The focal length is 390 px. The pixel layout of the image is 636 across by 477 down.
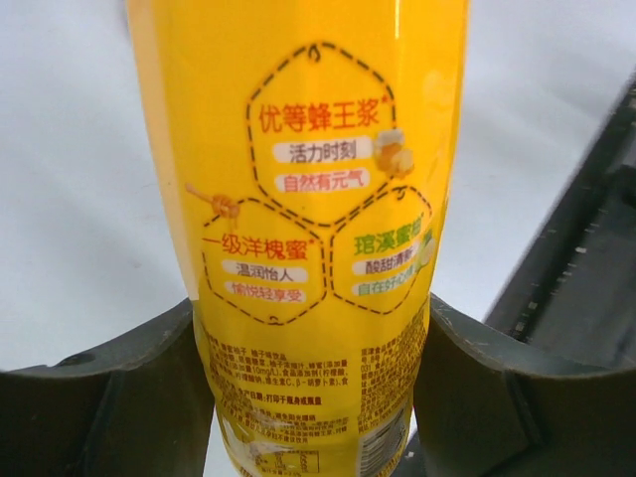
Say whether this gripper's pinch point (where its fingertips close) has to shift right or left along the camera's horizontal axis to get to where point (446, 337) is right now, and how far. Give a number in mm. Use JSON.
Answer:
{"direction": "right", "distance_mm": 31}

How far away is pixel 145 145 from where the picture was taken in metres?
0.329

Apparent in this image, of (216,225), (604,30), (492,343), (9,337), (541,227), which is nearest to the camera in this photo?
(216,225)

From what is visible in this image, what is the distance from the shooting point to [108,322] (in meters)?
0.280

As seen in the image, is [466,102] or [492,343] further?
[466,102]

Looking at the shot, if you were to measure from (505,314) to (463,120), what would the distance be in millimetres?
175

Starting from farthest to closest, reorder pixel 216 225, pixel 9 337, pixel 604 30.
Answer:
pixel 604 30, pixel 9 337, pixel 216 225

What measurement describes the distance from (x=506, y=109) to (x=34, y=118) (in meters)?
0.421

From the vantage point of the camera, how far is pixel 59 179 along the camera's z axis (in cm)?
31.6

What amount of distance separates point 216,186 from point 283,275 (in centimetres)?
1.9

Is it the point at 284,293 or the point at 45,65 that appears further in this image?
the point at 45,65

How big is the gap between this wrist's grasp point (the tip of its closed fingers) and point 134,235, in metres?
0.212

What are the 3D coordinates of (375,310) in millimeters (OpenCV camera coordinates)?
(10, 13, 71)

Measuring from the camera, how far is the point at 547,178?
1.101ft

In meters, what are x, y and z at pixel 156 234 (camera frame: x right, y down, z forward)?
(-0.129, -0.006, 0.304)

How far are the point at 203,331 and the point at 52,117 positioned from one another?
0.350m

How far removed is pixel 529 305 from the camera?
0.973ft

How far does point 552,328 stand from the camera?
0.290 metres

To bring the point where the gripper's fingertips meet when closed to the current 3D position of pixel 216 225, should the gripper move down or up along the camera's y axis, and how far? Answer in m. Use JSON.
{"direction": "up", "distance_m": 0.020}

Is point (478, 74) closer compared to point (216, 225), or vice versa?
point (216, 225)

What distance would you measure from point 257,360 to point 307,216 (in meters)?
0.032

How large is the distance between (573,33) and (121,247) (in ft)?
1.552

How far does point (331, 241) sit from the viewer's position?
6.4 cm

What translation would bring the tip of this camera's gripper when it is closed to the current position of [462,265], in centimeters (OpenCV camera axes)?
(11.3, 0.1, 15.7)

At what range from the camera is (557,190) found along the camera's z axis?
0.332m

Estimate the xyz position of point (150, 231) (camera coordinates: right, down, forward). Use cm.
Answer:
(-13.4, -0.8, 30.4)

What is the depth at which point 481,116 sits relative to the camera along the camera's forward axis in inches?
13.89
